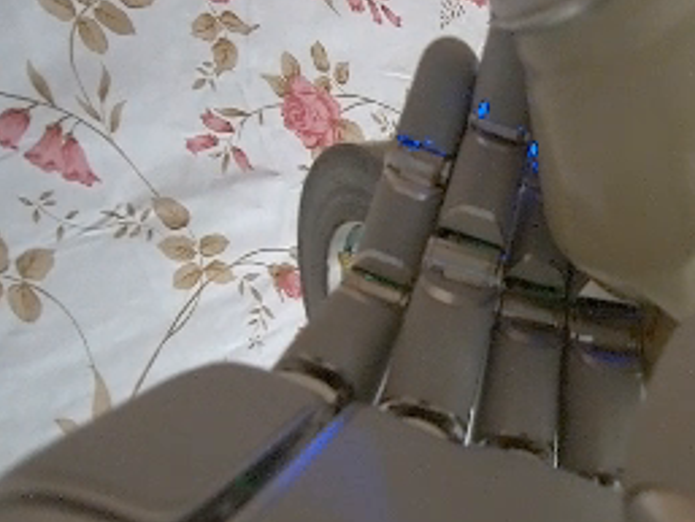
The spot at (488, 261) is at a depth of 4 in.
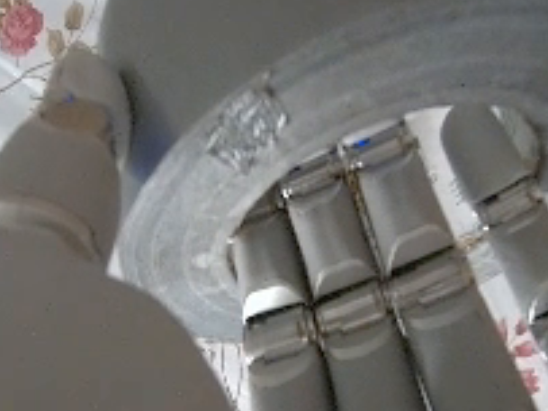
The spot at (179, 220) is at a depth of 4 in.
